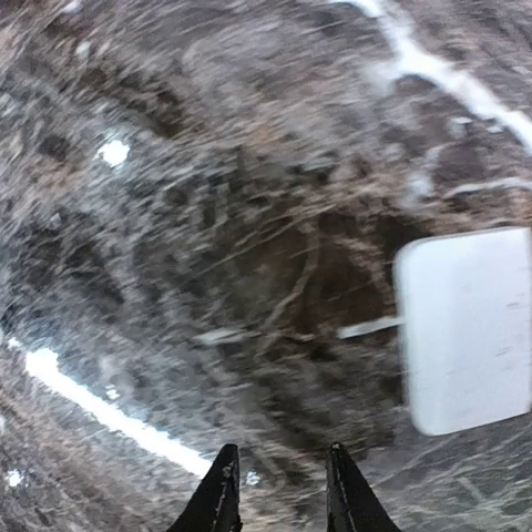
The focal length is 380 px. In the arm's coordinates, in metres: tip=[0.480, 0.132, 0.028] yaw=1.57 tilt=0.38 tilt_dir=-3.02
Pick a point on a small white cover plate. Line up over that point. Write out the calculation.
Small white cover plate: at (464, 287)
Spot straight below the gripper: (284, 437)
Gap right in the image: about 0.051 m
Gap up in the image: about 0.045 m
Image right, in the arm's axes = (cos(yaw), sin(yaw)) = (cos(1.57), sin(1.57)) = (0.001, 1.000)
Image up, in the arm's axes = (-sin(yaw), cos(yaw)) = (-1.000, 0.001)
Move = gap right * image right + gap up * image up = 0.051 * (0.001, 1.000) + 0.045 * (-1.000, 0.001) = (-0.045, 0.051) m
Goal = tip + move = (0.480, 0.132) + (-0.045, 0.051) = (0.435, 0.183) m
Length of the move = sqrt((-0.045)^2 + 0.051^2) = 0.068 m
Lined up to begin with (within 0.02 m)? 0.068 >= 0.02, so no
